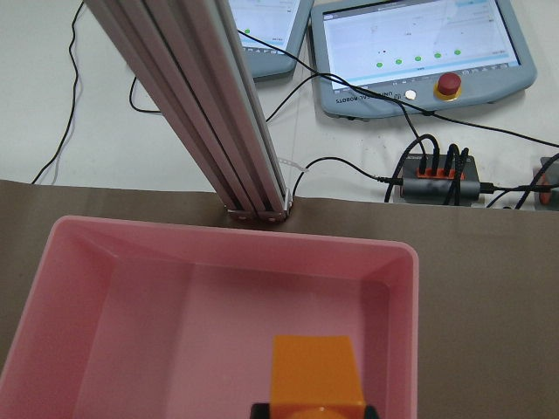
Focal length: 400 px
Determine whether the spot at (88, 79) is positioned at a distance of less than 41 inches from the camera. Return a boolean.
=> true
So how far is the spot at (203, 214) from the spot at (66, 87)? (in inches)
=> 18.1 inches
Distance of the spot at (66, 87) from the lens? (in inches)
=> 28.6 inches
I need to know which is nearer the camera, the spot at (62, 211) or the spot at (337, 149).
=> the spot at (62, 211)
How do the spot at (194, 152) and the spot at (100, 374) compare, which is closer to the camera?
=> the spot at (194, 152)
